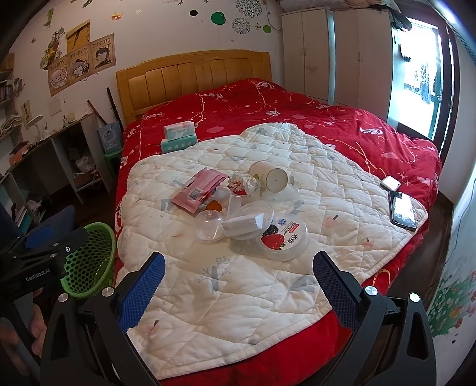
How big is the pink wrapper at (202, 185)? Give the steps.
Physical size ~ 12.0 cm
Edge pixels: (182, 208), (217, 170)
Size in pixels = sqrt((217 - 182)**2 + (208 - 170)**2) = 52 px
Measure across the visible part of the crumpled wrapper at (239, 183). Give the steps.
Physical size ~ 6.3 cm
Edge pixels: (228, 181), (258, 187)
Size in pixels = sqrt((258 - 228)**2 + (187 - 181)**2) = 31 px
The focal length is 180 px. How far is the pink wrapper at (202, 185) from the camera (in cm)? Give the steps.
Depth = focal length * physical size / size in pixels = 180 * 12.0 / 52 = 41.5 cm
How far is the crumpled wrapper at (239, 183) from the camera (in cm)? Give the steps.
Depth = focal length * physical size / size in pixels = 180 * 6.3 / 31 = 36.6 cm
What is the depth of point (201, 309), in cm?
22.4
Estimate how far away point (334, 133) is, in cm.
80.3
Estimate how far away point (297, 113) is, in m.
1.12
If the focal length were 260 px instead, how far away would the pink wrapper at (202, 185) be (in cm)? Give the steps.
Depth = focal length * physical size / size in pixels = 260 * 12.0 / 52 = 60.0 cm
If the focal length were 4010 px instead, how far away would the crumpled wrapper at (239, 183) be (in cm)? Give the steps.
Depth = focal length * physical size / size in pixels = 4010 * 6.3 / 31 = 814.9 cm
